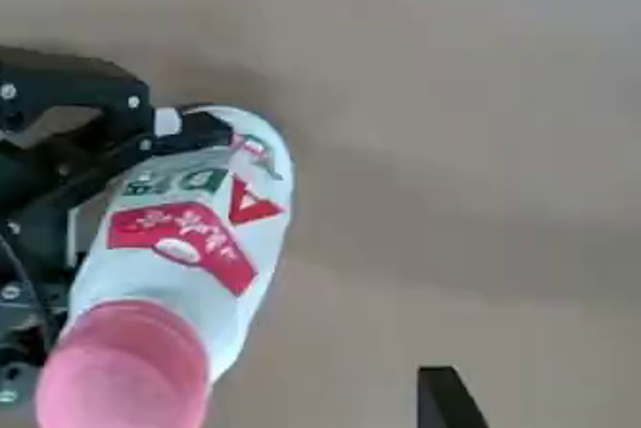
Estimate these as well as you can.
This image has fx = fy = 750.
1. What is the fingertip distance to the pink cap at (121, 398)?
roughly 3.0 cm
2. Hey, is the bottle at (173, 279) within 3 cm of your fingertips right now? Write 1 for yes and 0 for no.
0
